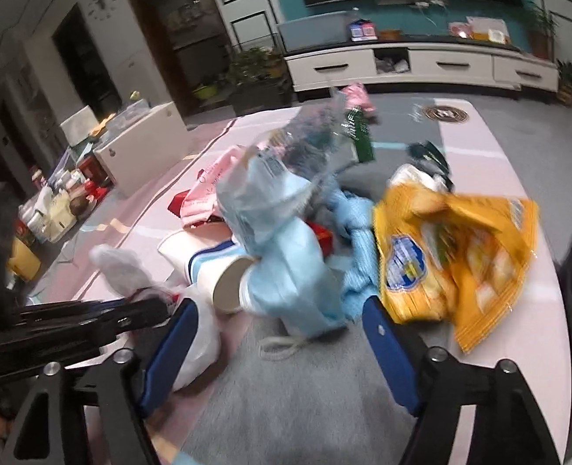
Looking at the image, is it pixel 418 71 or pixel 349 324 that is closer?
pixel 349 324

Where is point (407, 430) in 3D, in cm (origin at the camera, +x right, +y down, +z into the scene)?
(7.7, 12.4, 12.2)

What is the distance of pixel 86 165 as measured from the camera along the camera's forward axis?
569mm

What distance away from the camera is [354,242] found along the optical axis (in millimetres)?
221

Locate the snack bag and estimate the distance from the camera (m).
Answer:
(460, 253), 0.149 m

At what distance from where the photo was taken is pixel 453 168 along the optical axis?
276mm

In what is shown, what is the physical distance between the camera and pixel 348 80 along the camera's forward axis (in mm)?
1593

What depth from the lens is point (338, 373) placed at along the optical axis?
0.17 meters

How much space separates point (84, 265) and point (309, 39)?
74.42 inches

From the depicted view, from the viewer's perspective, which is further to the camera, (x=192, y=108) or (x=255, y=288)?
(x=192, y=108)

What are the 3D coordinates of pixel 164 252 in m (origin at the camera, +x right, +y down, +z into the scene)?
(-0.112, 0.019, 0.232)

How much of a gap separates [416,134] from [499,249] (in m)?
0.29

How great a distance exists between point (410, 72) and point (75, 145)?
1.85 m

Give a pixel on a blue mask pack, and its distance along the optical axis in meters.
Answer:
(281, 249), 0.152 meters

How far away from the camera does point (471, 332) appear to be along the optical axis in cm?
11.8

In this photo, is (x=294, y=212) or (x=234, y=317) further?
(x=234, y=317)

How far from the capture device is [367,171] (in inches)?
12.41

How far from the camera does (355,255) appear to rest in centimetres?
21.7

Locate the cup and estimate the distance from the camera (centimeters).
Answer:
(215, 275), 19.4 centimeters

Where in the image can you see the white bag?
(202, 336)

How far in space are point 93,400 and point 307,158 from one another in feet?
0.56
